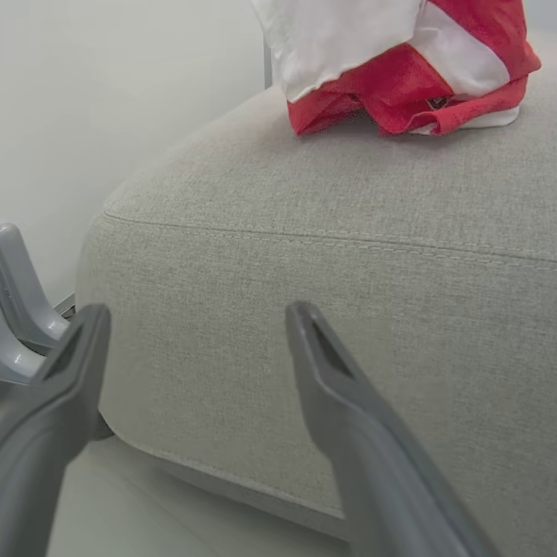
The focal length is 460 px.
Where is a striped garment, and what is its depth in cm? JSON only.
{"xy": [408, 52], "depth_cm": 30.4}
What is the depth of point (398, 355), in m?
0.263
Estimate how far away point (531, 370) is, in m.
0.234
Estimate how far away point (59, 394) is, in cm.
8.2
